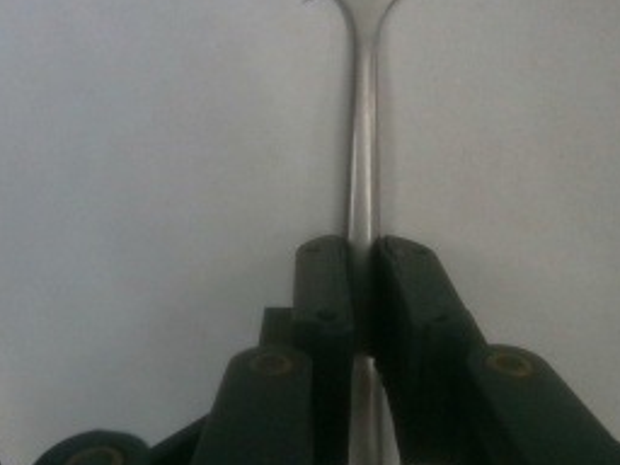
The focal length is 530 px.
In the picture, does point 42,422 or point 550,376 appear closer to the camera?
point 550,376

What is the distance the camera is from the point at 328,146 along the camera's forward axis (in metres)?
0.109

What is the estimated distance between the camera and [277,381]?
64 mm

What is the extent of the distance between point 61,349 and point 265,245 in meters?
0.050

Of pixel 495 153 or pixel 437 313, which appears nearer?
pixel 437 313

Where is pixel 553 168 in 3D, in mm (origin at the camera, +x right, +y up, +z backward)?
(50, 13, -107)

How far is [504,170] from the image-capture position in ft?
0.352

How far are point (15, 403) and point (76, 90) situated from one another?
7.0 cm

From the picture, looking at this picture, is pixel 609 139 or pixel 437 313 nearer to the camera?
pixel 437 313

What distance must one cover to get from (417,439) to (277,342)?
0.024 meters

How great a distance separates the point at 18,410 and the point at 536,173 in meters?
0.123

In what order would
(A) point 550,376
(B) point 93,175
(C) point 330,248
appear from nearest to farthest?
(A) point 550,376 < (C) point 330,248 < (B) point 93,175

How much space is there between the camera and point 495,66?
106 mm

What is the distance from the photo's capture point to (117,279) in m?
0.113

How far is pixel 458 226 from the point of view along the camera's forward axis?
0.108 metres

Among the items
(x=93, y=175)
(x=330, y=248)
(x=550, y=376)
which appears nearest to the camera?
(x=550, y=376)

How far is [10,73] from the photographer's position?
11.1 cm

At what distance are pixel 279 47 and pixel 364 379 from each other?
67 millimetres

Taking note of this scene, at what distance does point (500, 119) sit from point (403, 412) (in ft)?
0.210

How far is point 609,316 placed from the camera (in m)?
0.108

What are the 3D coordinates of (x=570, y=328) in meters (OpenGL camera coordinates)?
(0.054, -0.020, -0.109)

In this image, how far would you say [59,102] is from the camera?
11.1cm

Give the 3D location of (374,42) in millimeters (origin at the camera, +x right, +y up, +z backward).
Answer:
(13, 38, -106)
